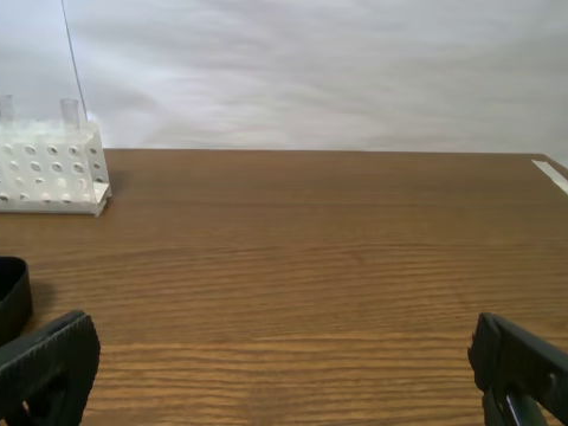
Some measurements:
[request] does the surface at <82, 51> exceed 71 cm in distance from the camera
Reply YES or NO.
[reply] NO.
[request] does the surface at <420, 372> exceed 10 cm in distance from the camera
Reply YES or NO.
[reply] YES.
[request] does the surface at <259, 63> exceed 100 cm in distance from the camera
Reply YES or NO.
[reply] NO.
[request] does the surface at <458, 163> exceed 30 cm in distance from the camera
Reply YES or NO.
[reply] YES.
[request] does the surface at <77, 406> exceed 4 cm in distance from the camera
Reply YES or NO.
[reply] YES.
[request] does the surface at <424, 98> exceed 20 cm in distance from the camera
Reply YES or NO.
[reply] YES.
